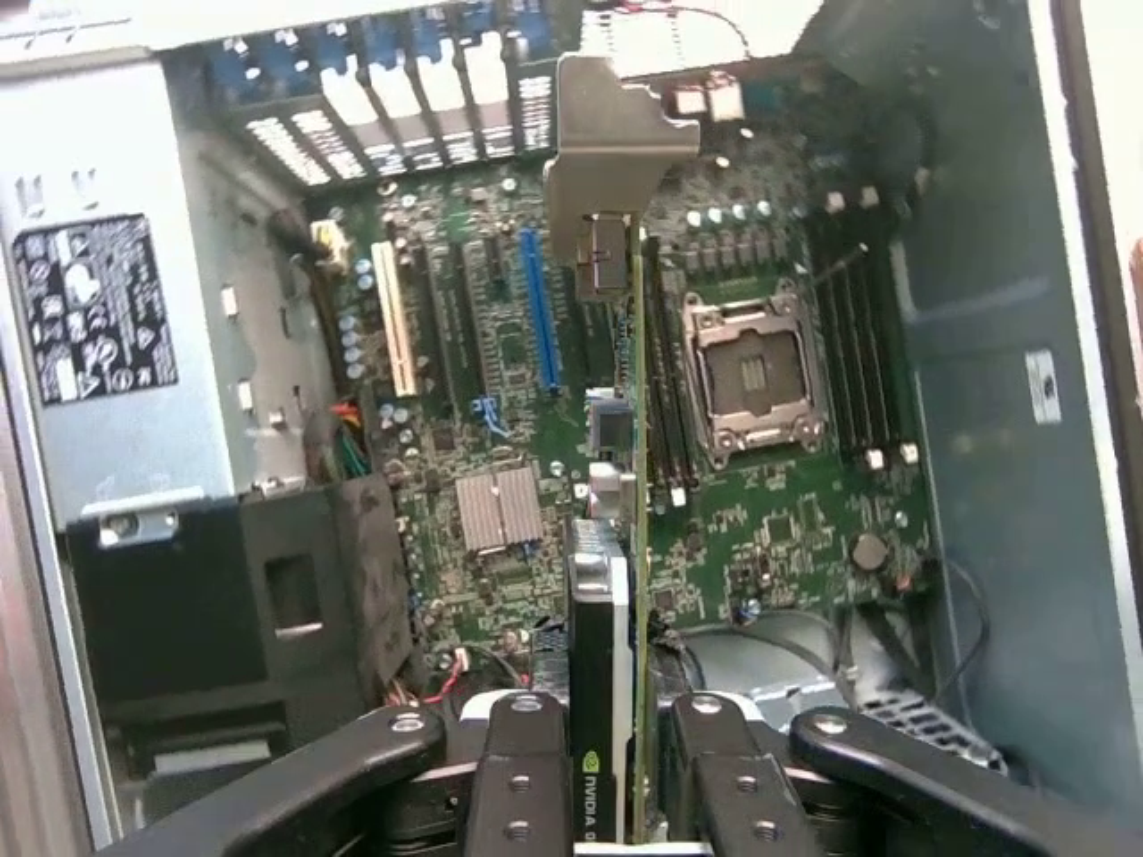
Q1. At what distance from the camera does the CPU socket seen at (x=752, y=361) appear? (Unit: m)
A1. It's about 0.406m away.

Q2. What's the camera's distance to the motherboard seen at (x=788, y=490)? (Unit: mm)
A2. That's 410mm.

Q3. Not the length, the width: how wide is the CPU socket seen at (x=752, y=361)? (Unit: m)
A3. Probably around 0.075m.

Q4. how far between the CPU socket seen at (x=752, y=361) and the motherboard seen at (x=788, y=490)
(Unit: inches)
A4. About 3.1in apart.

